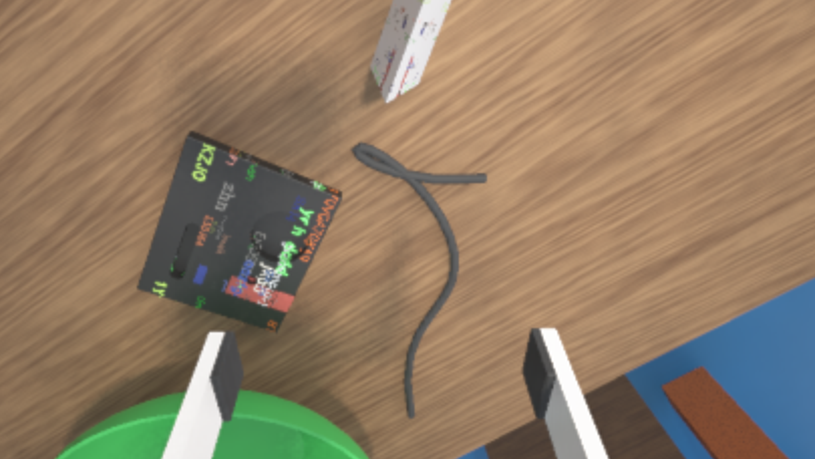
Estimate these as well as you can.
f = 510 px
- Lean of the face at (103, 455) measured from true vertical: 46°
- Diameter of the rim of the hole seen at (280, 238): 0.03 m
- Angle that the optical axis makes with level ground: 62°
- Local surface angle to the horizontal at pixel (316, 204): 1°
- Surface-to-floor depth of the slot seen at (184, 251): 0.01 m
